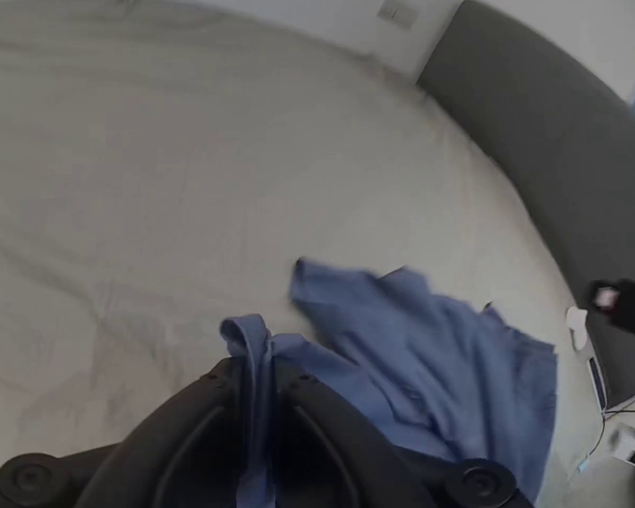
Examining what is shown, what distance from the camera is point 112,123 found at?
300 millimetres

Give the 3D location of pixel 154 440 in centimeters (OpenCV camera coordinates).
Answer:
(-3.7, 4.6, 5.7)

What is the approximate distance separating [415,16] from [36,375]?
1.51 meters

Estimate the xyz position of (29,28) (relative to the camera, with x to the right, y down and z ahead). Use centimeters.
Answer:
(-64.4, -53.2, 32.7)

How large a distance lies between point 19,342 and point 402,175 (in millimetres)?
602

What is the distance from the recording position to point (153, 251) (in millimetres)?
245

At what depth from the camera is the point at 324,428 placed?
0.233ft

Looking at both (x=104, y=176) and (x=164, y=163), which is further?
(x=164, y=163)

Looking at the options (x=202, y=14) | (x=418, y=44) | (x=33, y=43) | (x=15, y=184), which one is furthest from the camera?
(x=418, y=44)

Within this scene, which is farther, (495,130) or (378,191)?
(495,130)

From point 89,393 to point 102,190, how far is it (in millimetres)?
202

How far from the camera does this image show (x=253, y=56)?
60.6 cm

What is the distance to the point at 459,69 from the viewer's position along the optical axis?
100.5 centimetres

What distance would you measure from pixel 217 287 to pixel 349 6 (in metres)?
1.19

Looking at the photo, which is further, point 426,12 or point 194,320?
point 426,12

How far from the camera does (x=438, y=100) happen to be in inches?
44.74

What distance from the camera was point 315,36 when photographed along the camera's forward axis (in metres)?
0.98

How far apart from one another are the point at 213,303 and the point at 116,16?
823mm

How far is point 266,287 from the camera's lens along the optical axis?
283 mm

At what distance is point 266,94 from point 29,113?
1.352 ft

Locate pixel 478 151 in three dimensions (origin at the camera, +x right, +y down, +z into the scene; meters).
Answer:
(0.608, -0.359, 0.985)

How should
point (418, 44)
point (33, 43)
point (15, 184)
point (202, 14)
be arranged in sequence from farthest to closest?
1. point (418, 44)
2. point (202, 14)
3. point (33, 43)
4. point (15, 184)

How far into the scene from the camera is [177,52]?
1.570 feet
